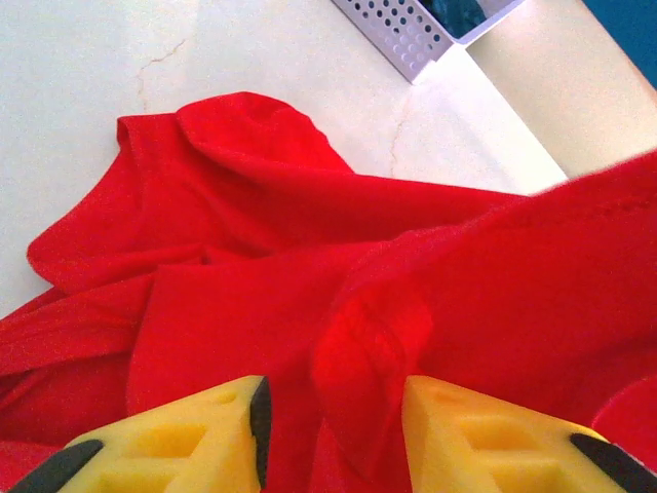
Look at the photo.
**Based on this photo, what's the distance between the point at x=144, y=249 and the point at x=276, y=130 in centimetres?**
roughly 15.6 centimeters

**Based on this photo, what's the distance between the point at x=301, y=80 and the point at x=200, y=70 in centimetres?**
roughly 10.7 centimeters

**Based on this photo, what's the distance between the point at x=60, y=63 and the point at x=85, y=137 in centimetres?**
roughly 7.3 centimeters

